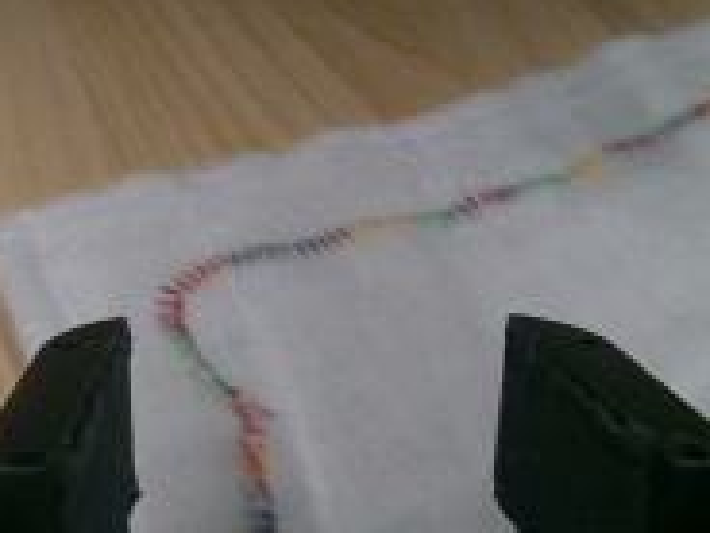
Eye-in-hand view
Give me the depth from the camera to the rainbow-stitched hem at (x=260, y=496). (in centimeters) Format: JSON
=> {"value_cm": 14}
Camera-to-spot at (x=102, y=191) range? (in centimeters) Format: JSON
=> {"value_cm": 17}
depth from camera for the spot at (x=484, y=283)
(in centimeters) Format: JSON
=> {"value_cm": 17}
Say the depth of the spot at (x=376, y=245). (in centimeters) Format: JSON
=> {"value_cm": 18}
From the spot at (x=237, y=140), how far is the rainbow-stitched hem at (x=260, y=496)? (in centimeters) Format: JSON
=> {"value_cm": 8}
